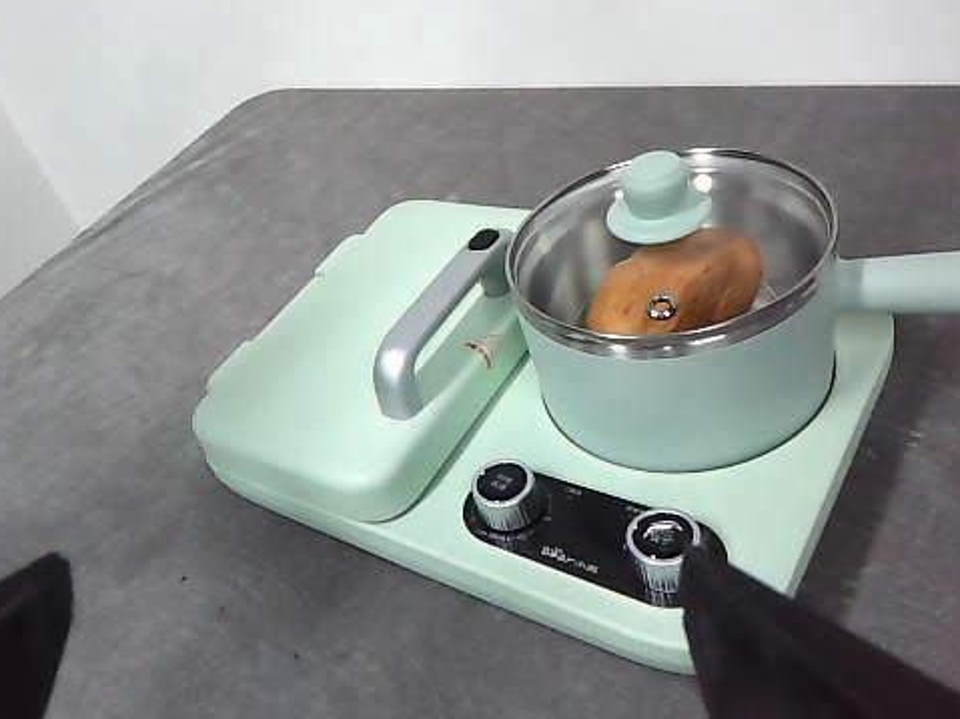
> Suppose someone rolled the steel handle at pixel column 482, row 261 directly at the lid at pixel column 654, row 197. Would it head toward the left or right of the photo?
Right
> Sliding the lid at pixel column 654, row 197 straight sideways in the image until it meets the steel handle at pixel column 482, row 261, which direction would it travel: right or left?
Left
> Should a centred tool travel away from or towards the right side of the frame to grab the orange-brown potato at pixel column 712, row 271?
Towards
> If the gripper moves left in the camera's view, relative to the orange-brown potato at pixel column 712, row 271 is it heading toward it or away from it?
Away from it
